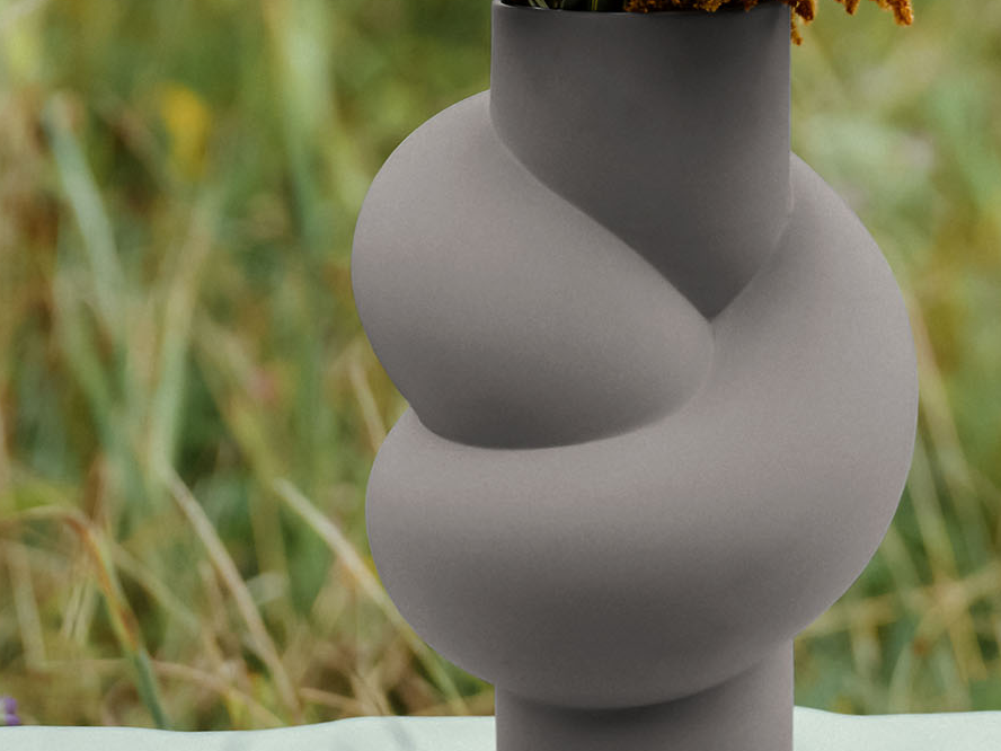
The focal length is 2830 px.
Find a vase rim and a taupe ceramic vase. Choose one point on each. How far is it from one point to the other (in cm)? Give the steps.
Vase rim: pixel (644, 12), depth ≈ 84.7 cm
Taupe ceramic vase: pixel (630, 407), depth ≈ 83.8 cm
Gap in the image plane ≈ 11.7 cm
Depth gap = 84.7 − 83.8 = 0.9 cm
Straight-line distance = √(gap in the image plane² + depth gap²) = √(11.7² + 0.9²) = 11.7 cm
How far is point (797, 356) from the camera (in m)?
0.860
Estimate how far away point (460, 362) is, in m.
0.839
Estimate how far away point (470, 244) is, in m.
0.845
